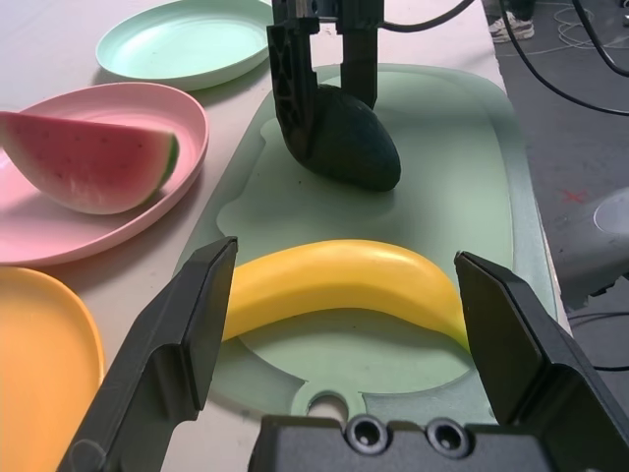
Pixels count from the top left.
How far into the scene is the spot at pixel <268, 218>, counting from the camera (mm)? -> 264 millimetres
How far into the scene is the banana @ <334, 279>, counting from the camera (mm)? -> 195 millimetres
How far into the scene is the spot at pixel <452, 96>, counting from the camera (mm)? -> 338 millimetres
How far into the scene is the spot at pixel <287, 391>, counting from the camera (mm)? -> 190 millimetres
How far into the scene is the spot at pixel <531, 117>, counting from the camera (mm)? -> 1512 millimetres
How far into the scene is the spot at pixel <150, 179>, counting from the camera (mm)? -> 257 millimetres
